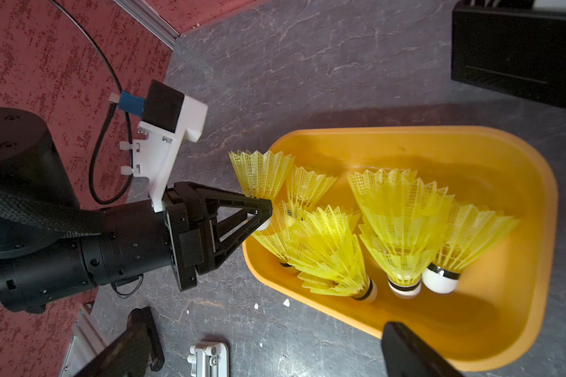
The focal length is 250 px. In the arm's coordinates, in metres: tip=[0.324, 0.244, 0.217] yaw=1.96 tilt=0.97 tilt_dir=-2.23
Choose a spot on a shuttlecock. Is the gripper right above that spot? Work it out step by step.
Shuttlecock: pixel (476, 225)
Spot straight below the gripper: (371, 313)
Error right in the image ≈ 0.083 m
Error up in the image ≈ 0.061 m
Image right, in the arm's axes = (cos(yaw), sin(yaw)) = (cos(1.96), sin(1.96)) = (-0.379, 0.925)
Image up, in the arm's axes = (-sin(yaw), cos(yaw)) = (-0.925, -0.379)
Move = error right × image right + error up × image up = 0.083 × (-0.379, 0.925) + 0.061 × (-0.925, -0.379) = (-0.088, 0.054) m
New position = tip + move = (0.324, 0.244) + (-0.088, 0.054) = (0.236, 0.298) m
Length of the move = √((-0.088)² + 0.054²) = 0.103 m
Lined up (within 0.02 m)? 0.103 ≥ 0.02, so no
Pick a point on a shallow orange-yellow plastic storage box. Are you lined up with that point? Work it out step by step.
Shallow orange-yellow plastic storage box: pixel (479, 324)
Spot straight below the gripper: (371, 313)
Error right in the image ≈ 0.073 m
Error up in the image ≈ -0.006 m
Image right, in the arm's axes = (cos(yaw), sin(yaw)) = (cos(1.96), sin(1.96)) = (-0.379, 0.925)
Image up, in the arm's axes = (-sin(yaw), cos(yaw)) = (-0.925, -0.379)
Move = error right × image right + error up × image up = 0.073 × (-0.379, 0.925) + (-0.006) × (-0.925, -0.379) = (-0.022, 0.070) m
New position = tip + move = (0.324, 0.244) + (-0.022, 0.070) = (0.302, 0.314) m
Length of the move = √((-0.022)² + 0.070²) = 0.073 m
Lined up (within 0.02 m)? 0.073 ≥ 0.02, so no
